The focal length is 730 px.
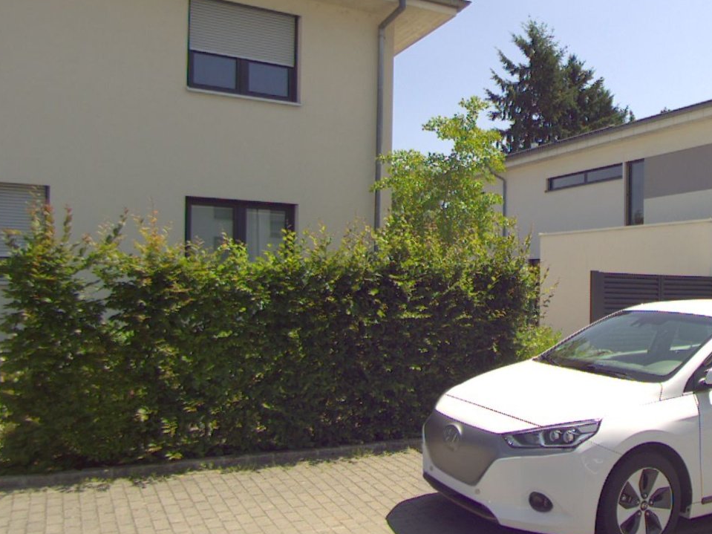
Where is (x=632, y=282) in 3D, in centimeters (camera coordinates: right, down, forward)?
(570, 31, 1441)

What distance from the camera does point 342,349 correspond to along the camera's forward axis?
7096 millimetres

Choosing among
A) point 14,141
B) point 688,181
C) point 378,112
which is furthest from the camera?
point 688,181

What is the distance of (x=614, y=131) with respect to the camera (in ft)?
70.5

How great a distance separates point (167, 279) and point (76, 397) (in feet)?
3.74

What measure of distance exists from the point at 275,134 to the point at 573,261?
35.4 feet

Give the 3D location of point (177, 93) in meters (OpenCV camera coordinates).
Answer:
(-2.49, -2.37, 11.12)

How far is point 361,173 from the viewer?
12.2m

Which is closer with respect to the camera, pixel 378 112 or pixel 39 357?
pixel 39 357

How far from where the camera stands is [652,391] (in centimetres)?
424

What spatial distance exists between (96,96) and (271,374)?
5741 mm

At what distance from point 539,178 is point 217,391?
21423mm

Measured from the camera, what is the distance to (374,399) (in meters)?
7.24

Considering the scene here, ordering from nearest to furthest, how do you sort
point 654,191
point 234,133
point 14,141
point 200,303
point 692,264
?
1. point 200,303
2. point 14,141
3. point 234,133
4. point 692,264
5. point 654,191

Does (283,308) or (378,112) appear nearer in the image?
(283,308)

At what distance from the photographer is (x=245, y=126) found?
11.5 meters

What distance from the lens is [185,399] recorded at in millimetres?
6399

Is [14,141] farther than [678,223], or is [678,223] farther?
[678,223]

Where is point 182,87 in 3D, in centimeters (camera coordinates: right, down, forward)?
(-243, -248, 1117)

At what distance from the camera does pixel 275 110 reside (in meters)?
11.6

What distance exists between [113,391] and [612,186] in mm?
19201

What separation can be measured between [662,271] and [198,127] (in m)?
11.2

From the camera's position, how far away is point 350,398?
7.11m
